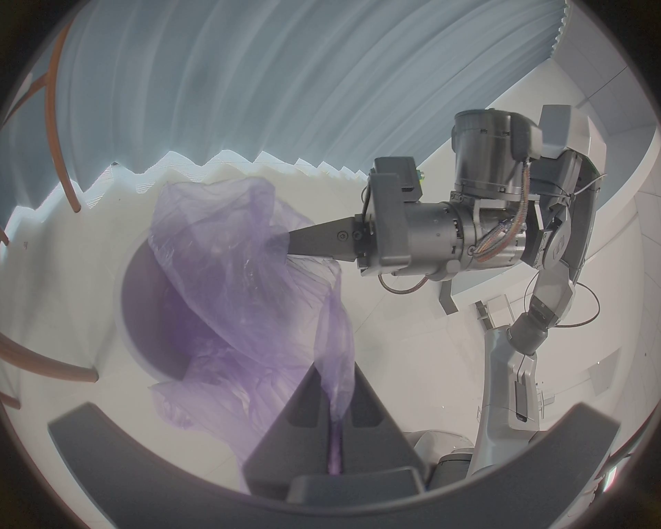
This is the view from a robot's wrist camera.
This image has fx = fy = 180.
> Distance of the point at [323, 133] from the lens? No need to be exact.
28 inches
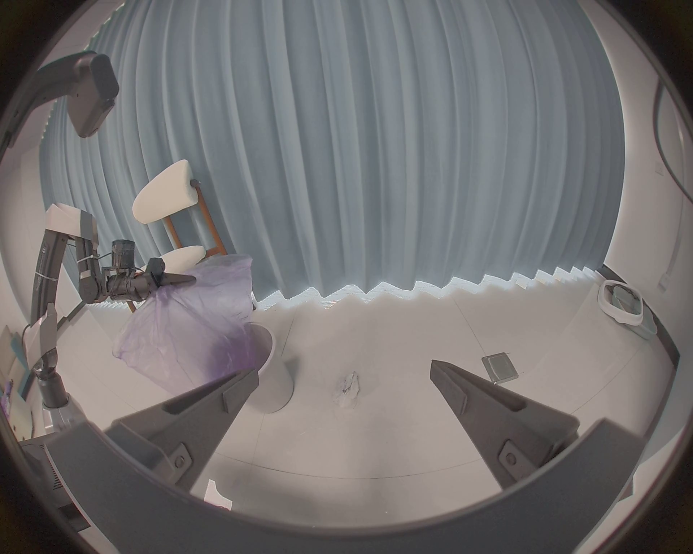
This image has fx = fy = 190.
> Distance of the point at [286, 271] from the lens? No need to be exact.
35 inches
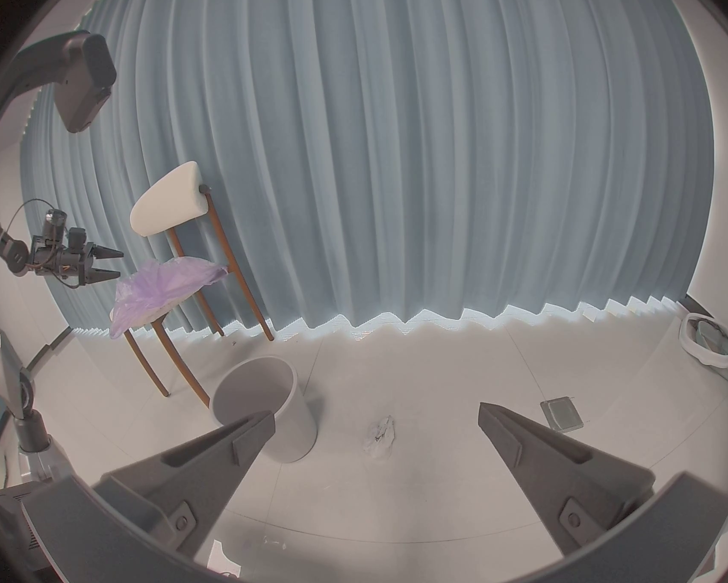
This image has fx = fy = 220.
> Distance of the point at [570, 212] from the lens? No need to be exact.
24 inches
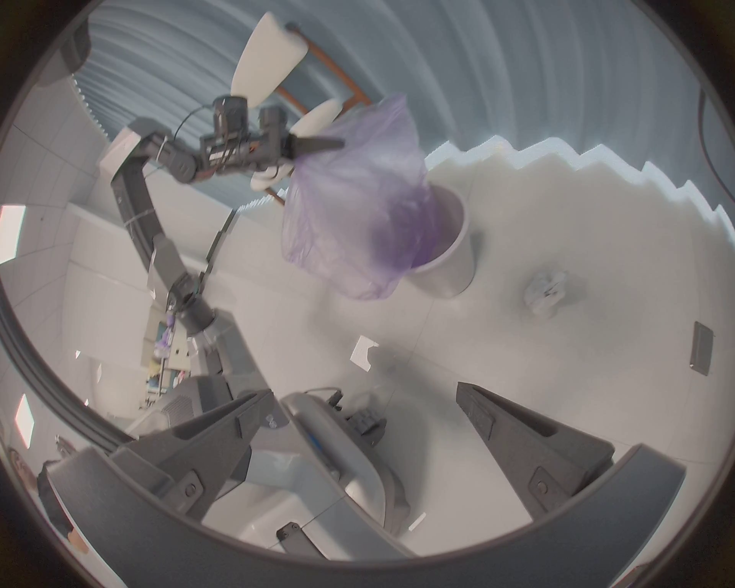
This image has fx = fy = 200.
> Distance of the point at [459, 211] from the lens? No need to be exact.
14 inches
